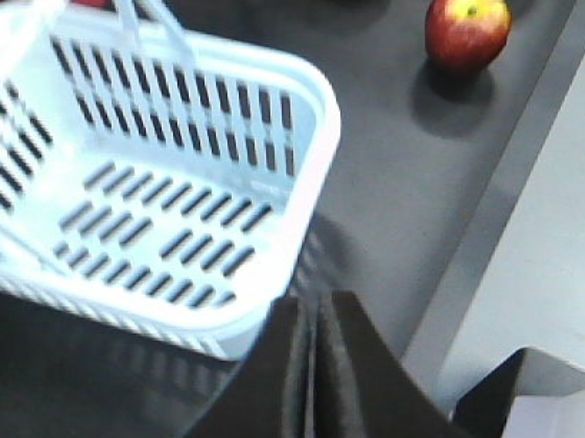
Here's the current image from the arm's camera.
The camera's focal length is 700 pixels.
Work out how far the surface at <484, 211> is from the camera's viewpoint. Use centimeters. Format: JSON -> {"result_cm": 50.1}
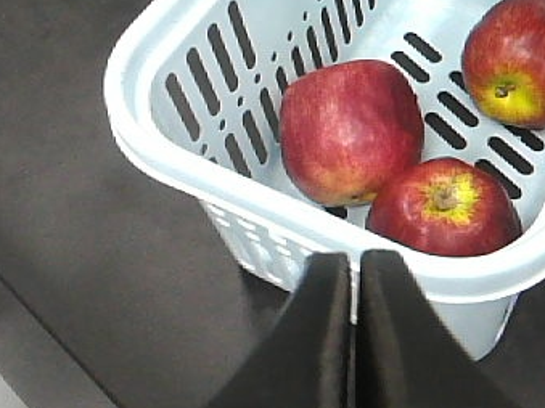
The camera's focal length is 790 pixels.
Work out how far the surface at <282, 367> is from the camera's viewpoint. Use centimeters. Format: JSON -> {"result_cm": 8.5}
